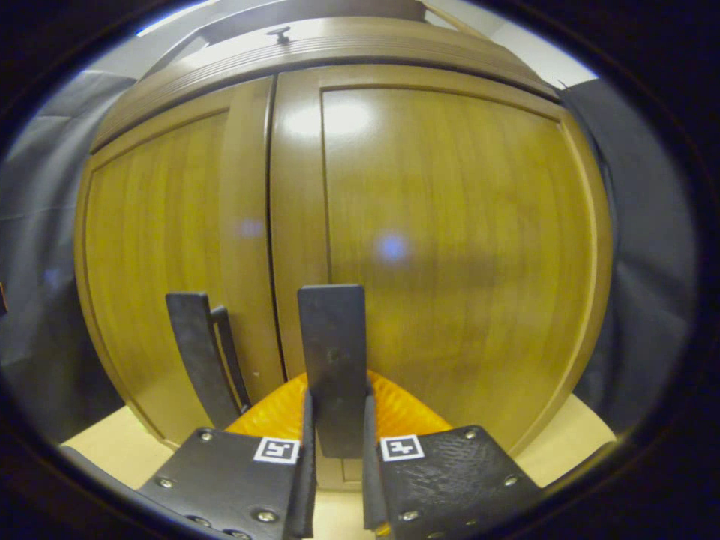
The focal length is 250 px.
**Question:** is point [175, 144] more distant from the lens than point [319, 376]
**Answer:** Yes

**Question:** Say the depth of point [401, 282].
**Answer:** About 14.2 centimeters

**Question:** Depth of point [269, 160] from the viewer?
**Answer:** About 12.9 centimeters

